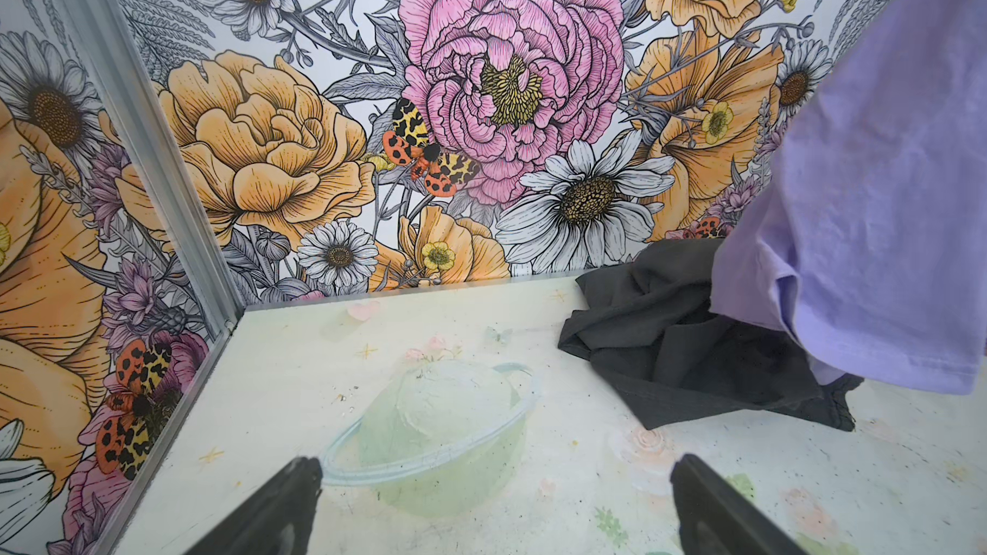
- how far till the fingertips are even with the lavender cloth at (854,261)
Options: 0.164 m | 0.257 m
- 0.164 m
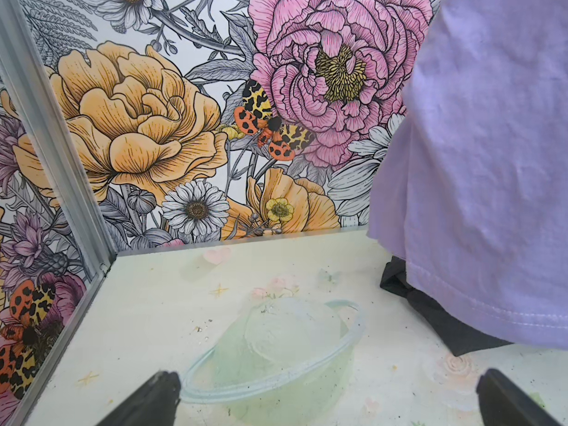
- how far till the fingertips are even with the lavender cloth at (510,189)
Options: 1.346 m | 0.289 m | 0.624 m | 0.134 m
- 0.134 m
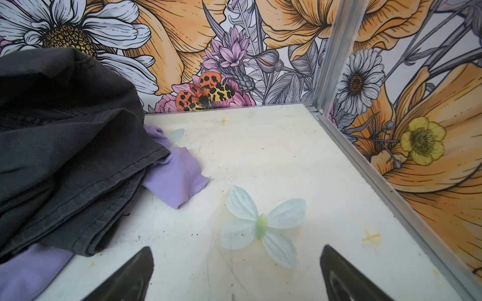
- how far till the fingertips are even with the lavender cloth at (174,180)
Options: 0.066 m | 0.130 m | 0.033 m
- 0.130 m
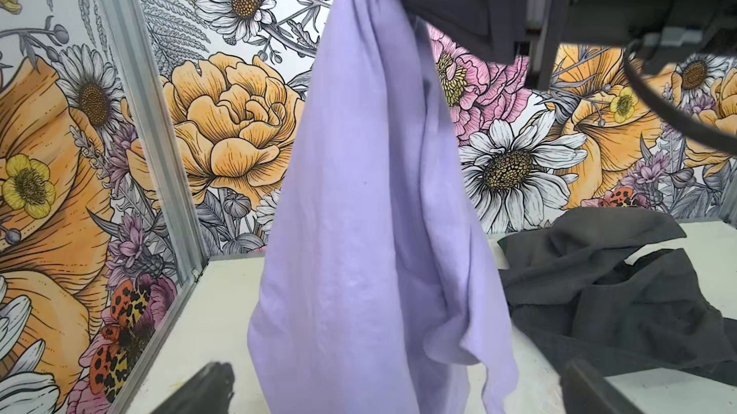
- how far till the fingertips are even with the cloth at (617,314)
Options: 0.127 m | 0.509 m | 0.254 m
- 0.254 m
